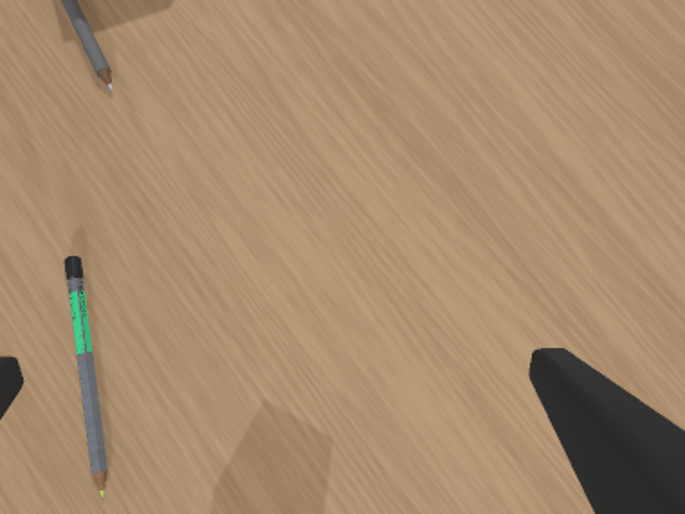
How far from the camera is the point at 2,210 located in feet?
0.826

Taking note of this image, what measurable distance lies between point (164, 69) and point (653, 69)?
23.1cm

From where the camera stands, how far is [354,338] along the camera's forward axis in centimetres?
23.5

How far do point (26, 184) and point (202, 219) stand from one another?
0.288 ft

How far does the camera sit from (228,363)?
234 mm

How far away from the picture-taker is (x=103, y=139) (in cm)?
25.8

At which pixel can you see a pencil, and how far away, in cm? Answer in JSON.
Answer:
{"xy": [87, 372], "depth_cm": 22.8}

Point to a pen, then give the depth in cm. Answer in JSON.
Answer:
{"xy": [73, 9], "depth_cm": 26.5}

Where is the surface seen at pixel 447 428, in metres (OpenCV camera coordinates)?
(0.045, 0.073, 0.227)

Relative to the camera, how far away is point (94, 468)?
220mm

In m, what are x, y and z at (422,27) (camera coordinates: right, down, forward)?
(0.038, -0.110, 0.266)

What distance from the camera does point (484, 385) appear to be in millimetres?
230

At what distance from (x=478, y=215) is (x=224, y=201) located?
0.383ft

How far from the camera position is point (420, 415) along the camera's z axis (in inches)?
8.97

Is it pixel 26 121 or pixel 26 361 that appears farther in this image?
pixel 26 121

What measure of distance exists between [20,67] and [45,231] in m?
0.086

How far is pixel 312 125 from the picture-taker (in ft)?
0.843
